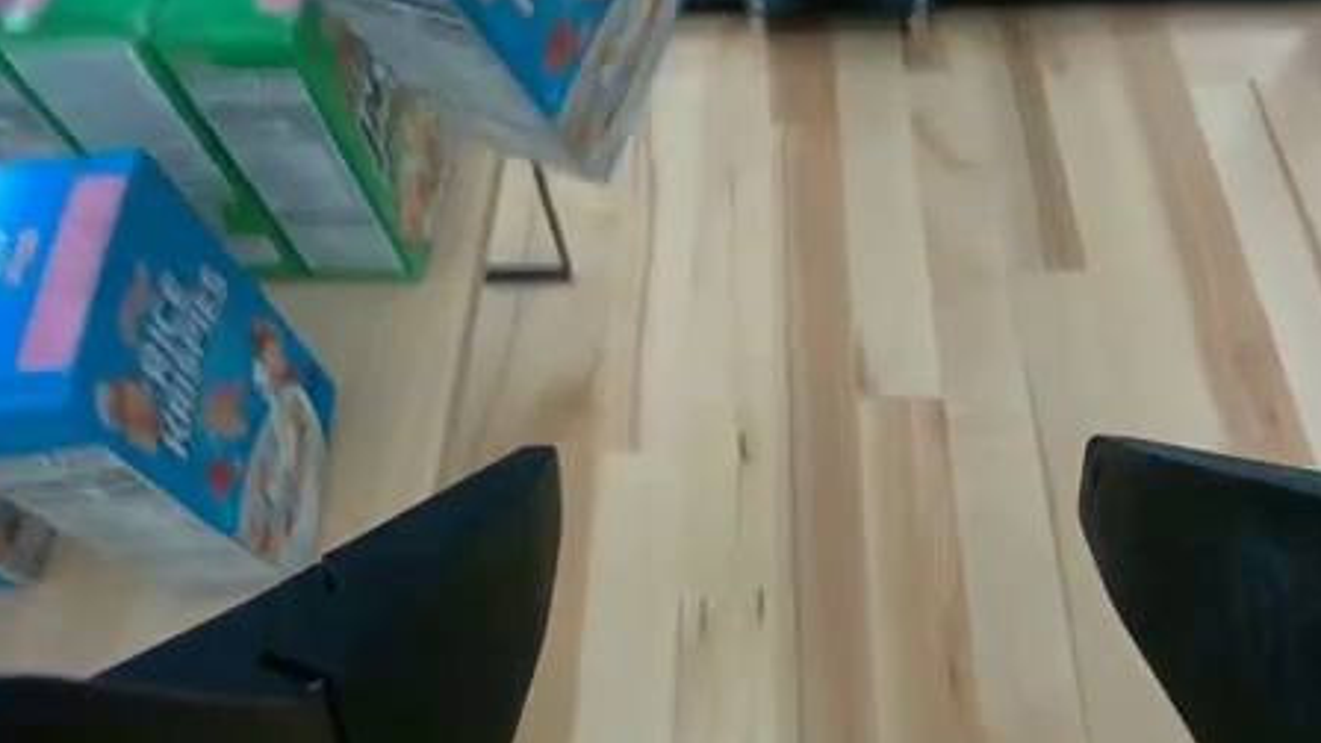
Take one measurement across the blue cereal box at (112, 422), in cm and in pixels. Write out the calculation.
Actual size ≈ 8.5 cm
Endpoints: (59, 530), (208, 232)
Size in the image = √((208 - 59)² + (530 - 232)²) = 333 px
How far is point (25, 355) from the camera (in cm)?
20.2
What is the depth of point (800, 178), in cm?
58.2
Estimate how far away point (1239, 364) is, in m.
0.50
